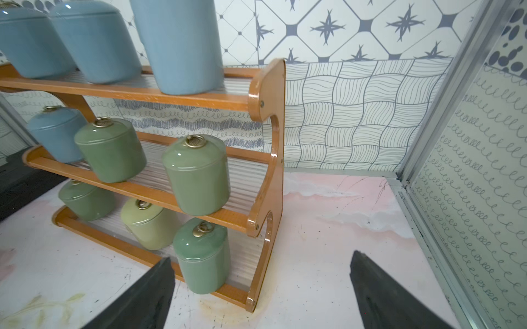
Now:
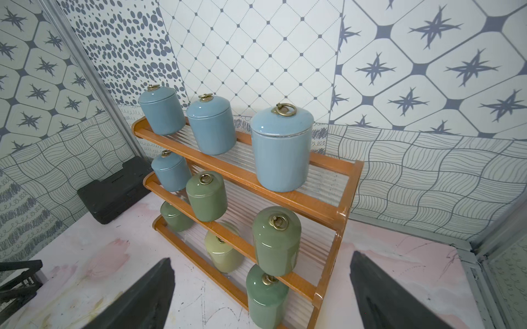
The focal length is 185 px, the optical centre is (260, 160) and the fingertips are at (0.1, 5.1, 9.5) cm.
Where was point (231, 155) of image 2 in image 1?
[136, 84]
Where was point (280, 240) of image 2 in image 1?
[199, 158]
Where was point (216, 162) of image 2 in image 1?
[110, 88]
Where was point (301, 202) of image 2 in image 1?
[210, 97]
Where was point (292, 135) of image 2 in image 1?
out of view
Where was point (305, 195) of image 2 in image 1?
[219, 94]
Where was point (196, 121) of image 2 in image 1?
[64, 23]
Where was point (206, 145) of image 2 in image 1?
[92, 65]
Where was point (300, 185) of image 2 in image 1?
[214, 88]
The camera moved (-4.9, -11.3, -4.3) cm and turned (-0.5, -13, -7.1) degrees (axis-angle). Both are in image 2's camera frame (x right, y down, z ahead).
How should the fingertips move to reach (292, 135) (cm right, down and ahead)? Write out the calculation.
Match in image 1: out of view, so can't triangulate
Depth ~ 20.4 cm
Right of the camera ~ 3.5 cm
Down from the camera ~ -2.6 cm
From the fingertips = (right, down, depth) - fingertips = (3.5, -2.6, 20.4) - (0.1, 5.1, 9.5) = (3.4, -7.7, 10.9) cm
Between the fingers? no
